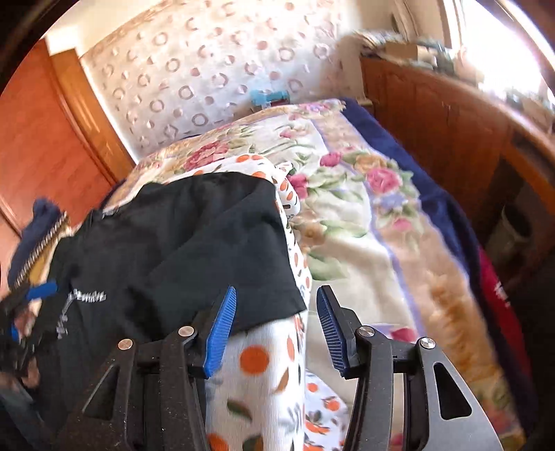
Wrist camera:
**What is the true 3D distance from the surface at (263, 260) to the surface at (126, 127) in mm?**
about 2302 mm

**State how much farther from the camera the surface at (139, 149) is than the surface at (175, 400). [mm]**
about 1719 mm

**Estimate the camera's range to the surface at (263, 260). [mm]**
about 146 mm

**Which has more distance from the camera: the surface at (356, 83) or the surface at (170, 309)?**
the surface at (356, 83)

**please estimate depth for the surface at (126, 127)
[mm]**
about 1537 mm

**For the log: distance between the surface at (452, 212) and the surface at (175, 400) in mm?**
about 594 mm

**What's the depth to the surface at (452, 212) in mm?**
about 393 mm

